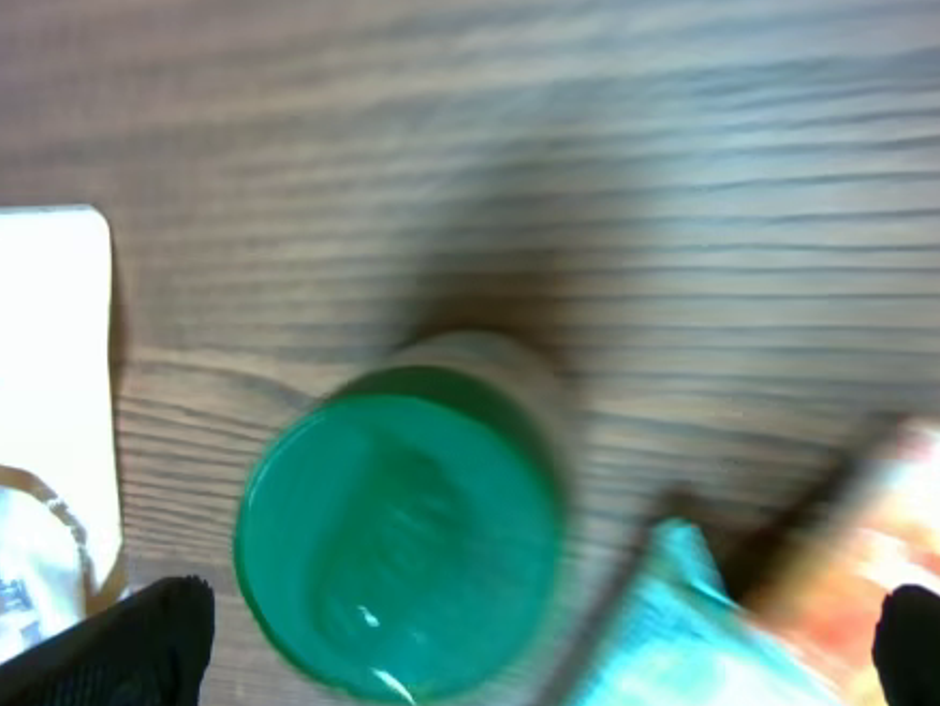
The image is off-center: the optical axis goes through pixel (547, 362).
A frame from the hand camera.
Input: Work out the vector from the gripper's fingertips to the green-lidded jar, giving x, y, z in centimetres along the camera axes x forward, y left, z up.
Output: (3.8, 2.8, 0.2)
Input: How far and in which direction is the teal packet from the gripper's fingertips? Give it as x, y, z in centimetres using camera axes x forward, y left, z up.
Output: (10.0, -4.2, -5.6)
